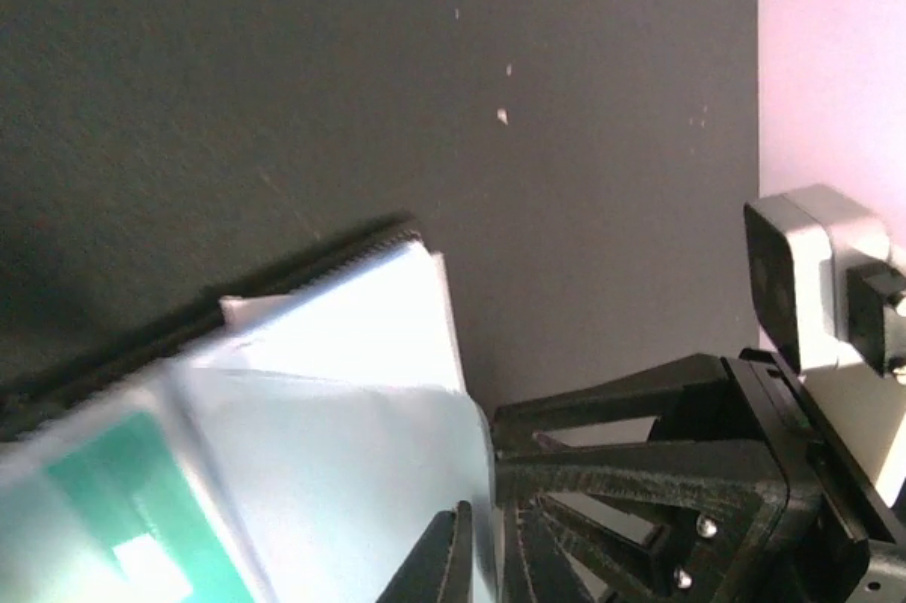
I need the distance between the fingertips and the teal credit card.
64 millimetres
